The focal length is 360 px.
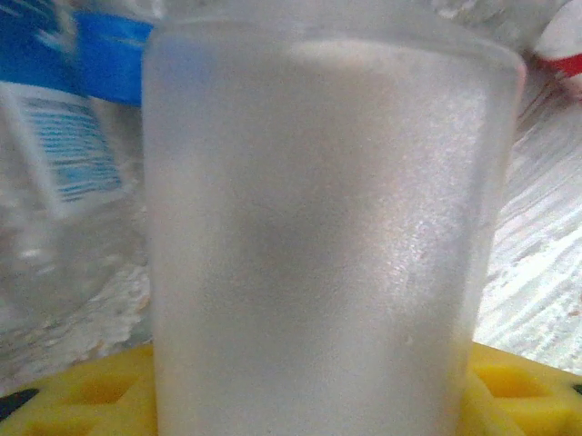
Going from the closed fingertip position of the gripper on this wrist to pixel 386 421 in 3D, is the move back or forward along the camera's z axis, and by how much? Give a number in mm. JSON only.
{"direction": "back", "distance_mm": 37}

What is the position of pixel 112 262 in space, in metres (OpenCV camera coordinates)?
(-0.063, 0.015, 0.123)

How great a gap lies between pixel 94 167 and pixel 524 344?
0.544 ft

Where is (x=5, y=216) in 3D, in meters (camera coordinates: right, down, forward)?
(-0.096, -0.001, 0.117)

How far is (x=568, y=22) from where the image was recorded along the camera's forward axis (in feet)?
0.388

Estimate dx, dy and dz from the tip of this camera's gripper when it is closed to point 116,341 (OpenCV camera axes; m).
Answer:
(-0.066, 0.010, 0.036)

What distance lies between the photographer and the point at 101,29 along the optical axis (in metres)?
0.078

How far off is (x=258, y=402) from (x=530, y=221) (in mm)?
125

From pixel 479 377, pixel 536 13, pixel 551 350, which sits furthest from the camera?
pixel 551 350

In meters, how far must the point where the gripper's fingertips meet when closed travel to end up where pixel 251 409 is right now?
0.040

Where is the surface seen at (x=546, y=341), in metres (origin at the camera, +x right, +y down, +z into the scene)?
(0.103, 0.051, 0.144)

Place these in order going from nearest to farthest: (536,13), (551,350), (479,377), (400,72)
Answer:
(400,72) → (479,377) → (536,13) → (551,350)

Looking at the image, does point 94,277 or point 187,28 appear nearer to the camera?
point 187,28

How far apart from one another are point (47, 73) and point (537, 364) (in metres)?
0.118

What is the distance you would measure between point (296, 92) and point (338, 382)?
42 millimetres

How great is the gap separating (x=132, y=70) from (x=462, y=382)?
93mm

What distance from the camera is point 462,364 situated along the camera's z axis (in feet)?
0.206

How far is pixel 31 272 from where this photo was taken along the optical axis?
12.1cm

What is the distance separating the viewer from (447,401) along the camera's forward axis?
2.46 inches

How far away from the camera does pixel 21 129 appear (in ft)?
0.234

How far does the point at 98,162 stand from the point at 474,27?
122 mm

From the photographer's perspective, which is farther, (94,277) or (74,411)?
(94,277)

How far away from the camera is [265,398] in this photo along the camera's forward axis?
5.4 centimetres

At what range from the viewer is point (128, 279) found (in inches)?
4.91

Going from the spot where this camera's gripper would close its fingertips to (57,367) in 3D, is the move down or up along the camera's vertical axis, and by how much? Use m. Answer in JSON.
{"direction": "down", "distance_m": 0.020}

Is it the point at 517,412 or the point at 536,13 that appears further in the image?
the point at 536,13

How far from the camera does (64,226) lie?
0.390ft
